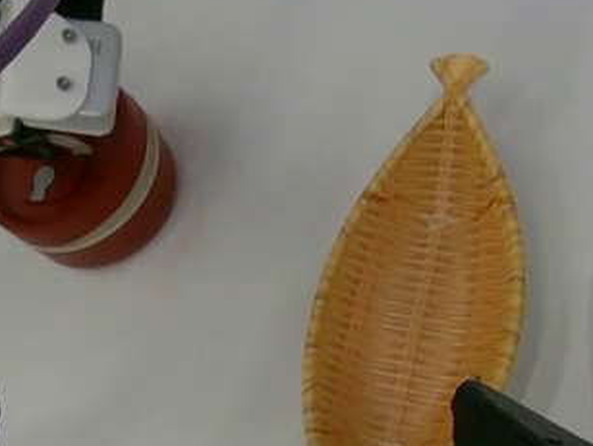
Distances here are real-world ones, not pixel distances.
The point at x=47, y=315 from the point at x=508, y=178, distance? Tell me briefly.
Just about 0.304 m.

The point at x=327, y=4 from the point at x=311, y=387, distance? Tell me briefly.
Just about 0.284 m.

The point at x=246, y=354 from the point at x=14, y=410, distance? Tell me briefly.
Just about 0.159 m.

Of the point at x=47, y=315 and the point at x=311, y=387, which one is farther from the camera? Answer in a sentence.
The point at x=47, y=315 sits farther back.

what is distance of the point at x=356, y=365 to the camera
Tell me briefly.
Approximately 0.412 m.

